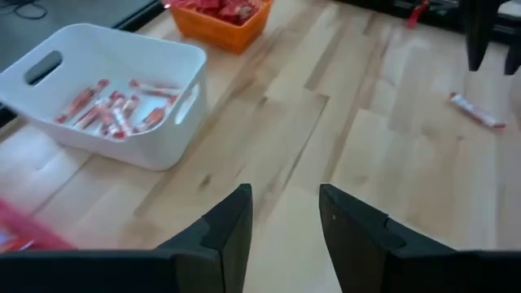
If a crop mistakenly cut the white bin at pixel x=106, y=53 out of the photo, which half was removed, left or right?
left
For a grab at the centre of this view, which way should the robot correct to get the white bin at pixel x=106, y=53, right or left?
left
